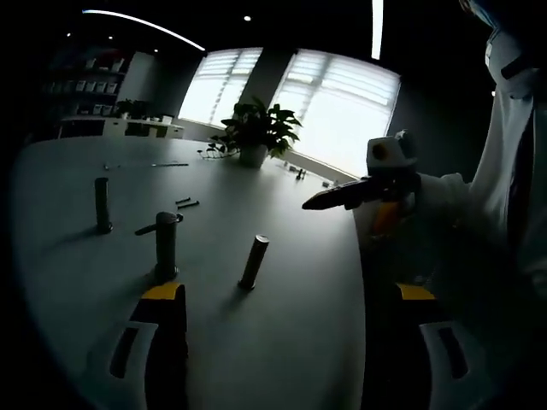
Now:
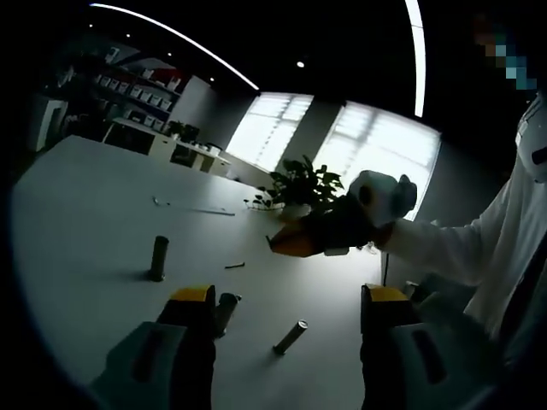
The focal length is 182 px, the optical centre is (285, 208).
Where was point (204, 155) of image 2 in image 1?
[157, 126]
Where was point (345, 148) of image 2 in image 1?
[300, 93]
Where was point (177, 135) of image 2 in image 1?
[127, 114]
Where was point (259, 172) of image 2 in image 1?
[214, 130]
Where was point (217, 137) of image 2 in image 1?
[167, 106]
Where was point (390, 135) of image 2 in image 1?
[346, 78]
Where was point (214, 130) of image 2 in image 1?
[164, 100]
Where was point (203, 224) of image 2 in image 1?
[154, 177]
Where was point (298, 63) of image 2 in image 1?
[245, 17]
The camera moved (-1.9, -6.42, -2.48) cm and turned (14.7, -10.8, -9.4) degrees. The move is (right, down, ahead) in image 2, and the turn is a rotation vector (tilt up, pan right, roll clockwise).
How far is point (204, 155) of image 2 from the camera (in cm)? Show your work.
Same point in image 1: (157, 126)
Lens distortion: too large to triangulate
Depth ≈ 326.5 cm
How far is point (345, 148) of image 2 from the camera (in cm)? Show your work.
Same point in image 1: (300, 93)
Lens distortion: too large to triangulate
Depth ≈ 257.1 cm
